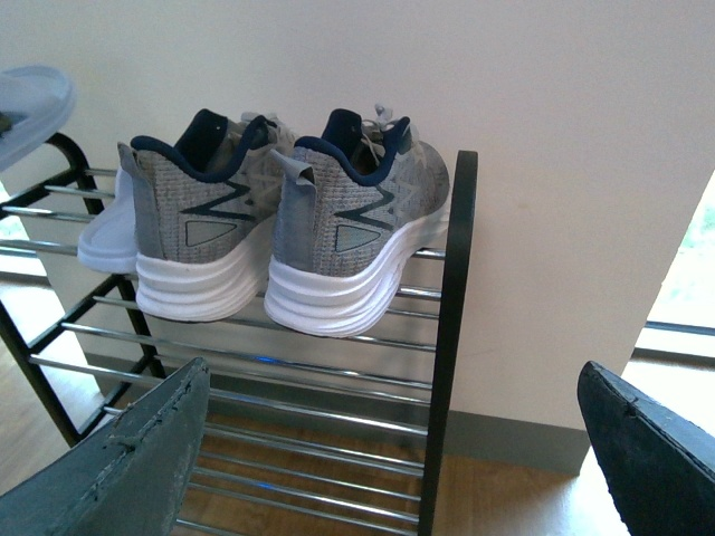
viewer distance to the grey sneaker seen at (365, 189) - 26.4 cm
the grey sneaker seen at (365, 189) lateral displacement - Left 0.4 cm
